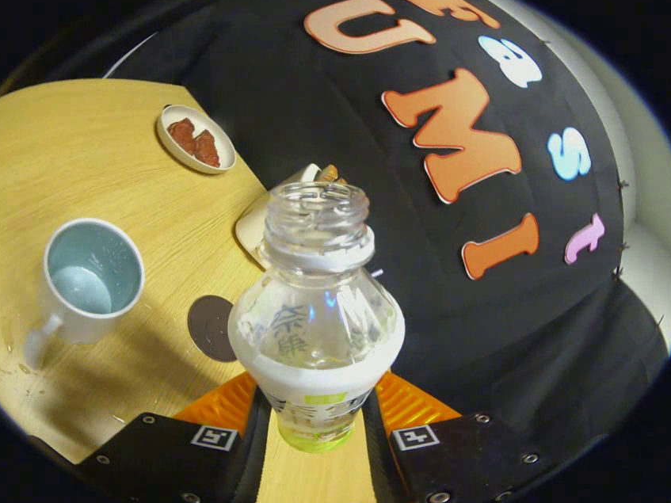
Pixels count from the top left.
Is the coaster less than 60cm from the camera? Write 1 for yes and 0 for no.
1
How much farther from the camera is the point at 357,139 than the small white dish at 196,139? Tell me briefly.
About 13.2cm further away.
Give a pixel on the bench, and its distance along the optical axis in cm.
I don't see any bench in this image.
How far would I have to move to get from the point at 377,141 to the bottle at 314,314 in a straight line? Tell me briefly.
Straight line: 62.1cm.
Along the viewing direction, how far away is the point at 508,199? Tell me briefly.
Depth: 62.4cm.
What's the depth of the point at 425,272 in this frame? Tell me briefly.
75.4cm, roughly.
